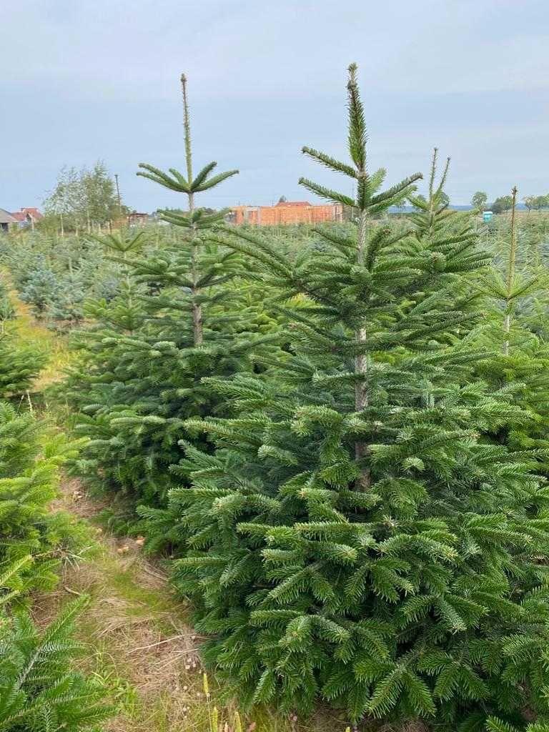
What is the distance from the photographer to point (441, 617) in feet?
7.39

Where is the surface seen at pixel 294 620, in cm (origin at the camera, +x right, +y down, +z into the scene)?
(8, 109, 206)

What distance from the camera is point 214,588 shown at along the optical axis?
2447 millimetres

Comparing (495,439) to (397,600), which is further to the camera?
(495,439)

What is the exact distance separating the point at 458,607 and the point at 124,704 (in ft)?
5.82

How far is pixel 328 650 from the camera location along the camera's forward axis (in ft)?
7.75

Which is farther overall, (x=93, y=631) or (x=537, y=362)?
(x=537, y=362)

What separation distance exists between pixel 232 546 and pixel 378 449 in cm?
97

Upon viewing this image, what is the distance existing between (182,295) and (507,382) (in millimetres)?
2896

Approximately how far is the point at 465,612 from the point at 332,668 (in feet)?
2.20

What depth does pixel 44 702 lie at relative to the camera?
1.60 metres

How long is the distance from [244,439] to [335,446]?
541 millimetres

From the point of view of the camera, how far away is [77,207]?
24.2 meters

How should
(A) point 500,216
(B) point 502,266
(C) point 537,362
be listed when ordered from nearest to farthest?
(C) point 537,362, (B) point 502,266, (A) point 500,216

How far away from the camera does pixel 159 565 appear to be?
3641mm

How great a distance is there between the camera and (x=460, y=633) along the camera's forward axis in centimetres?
229

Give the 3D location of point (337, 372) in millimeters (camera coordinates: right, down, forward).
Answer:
(365, 39, 2781)

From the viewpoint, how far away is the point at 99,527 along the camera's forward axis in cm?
410

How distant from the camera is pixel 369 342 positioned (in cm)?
244

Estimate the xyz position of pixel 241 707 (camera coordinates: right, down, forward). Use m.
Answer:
(-0.16, 1.68, 2.37)

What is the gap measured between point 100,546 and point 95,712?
1949 millimetres

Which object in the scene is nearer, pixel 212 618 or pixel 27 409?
pixel 212 618

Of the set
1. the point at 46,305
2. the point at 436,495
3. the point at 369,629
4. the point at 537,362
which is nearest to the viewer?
the point at 369,629
